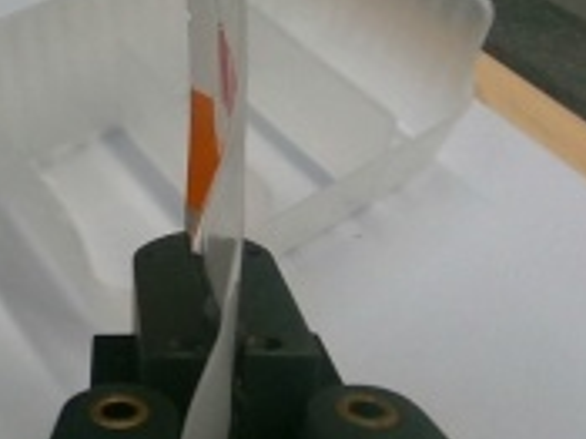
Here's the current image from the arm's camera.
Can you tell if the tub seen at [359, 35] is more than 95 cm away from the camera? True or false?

false

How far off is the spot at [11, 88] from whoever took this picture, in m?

~0.345 m

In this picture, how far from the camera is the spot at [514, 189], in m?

~0.430 m

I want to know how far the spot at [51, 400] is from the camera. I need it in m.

~0.309 m

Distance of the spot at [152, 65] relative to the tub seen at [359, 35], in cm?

~12.2 cm

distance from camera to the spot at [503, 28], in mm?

~1678 mm

